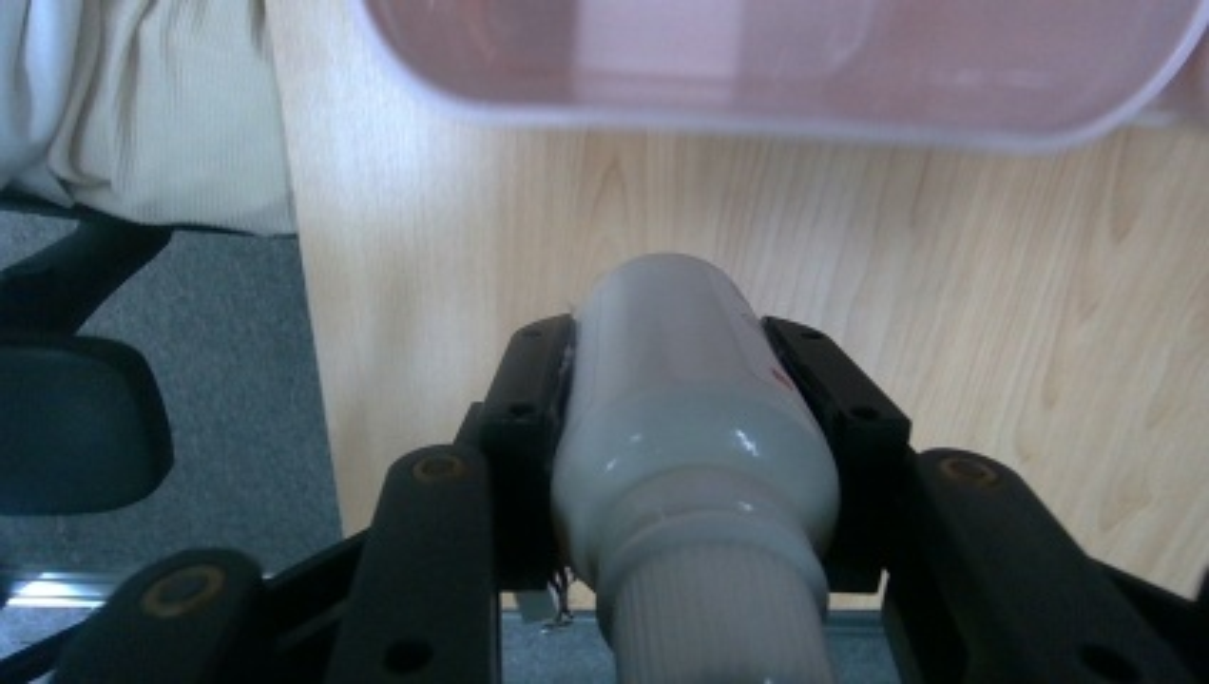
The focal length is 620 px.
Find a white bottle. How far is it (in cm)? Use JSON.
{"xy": [694, 465], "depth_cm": 6.7}
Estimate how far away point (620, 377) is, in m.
0.08
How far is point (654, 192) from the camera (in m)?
0.25
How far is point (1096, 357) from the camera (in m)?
0.30
